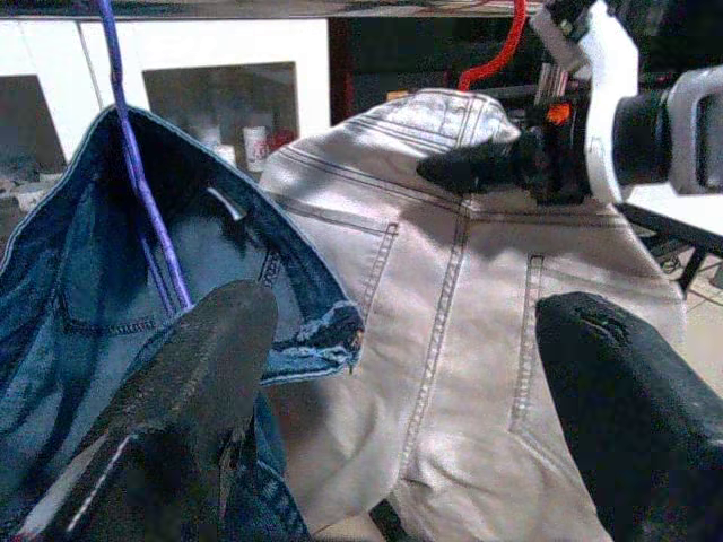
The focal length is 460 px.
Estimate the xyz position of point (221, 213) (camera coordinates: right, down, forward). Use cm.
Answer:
(-8.4, -3.4, 27.1)

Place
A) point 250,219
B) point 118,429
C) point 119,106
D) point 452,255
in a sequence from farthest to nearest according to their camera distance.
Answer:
1. point 452,255
2. point 250,219
3. point 119,106
4. point 118,429

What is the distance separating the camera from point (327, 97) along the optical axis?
850 millimetres

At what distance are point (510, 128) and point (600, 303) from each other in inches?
9.90

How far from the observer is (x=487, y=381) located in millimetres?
365

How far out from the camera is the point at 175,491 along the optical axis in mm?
61

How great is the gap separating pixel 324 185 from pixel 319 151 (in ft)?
0.102

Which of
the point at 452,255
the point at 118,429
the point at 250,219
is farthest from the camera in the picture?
the point at 452,255

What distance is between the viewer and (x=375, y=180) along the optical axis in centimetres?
38.2

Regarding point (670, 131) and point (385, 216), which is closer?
point (670, 131)

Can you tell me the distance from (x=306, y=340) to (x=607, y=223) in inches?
8.13

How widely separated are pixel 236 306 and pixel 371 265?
12.20 inches

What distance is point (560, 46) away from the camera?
25.3 cm

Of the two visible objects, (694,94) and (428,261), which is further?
(428,261)

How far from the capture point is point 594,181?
247mm

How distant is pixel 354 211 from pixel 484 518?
0.290 meters

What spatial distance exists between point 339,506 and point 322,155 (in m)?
0.337

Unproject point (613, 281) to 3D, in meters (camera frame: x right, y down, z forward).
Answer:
(0.165, 0.007, 0.305)

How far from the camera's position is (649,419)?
0.212ft

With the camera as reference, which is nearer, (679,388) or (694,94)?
(679,388)

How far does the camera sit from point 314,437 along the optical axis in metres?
0.477

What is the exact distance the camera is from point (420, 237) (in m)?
0.369

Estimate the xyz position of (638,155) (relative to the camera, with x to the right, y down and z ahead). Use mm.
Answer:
(141, -60, 237)
